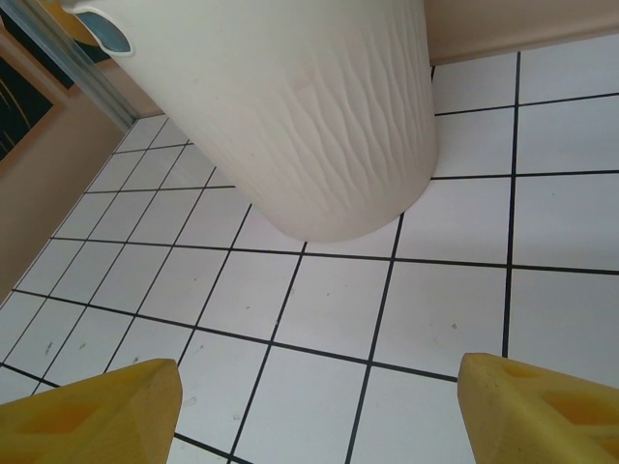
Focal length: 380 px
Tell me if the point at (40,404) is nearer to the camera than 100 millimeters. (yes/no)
Yes
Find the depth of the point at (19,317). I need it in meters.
0.557 meters
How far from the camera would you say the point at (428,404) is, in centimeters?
28.2 centimeters
